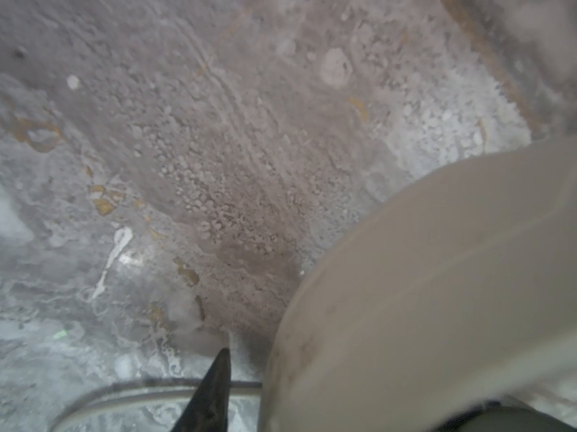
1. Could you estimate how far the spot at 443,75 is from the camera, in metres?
approx. 0.089 metres
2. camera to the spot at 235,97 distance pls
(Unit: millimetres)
approx. 76 millimetres
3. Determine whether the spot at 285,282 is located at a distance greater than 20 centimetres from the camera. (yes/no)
no
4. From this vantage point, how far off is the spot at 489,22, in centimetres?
approx. 8.8 centimetres
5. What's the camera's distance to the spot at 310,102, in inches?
approx. 3.2 inches
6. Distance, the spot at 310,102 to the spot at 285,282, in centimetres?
approx. 6.2 centimetres
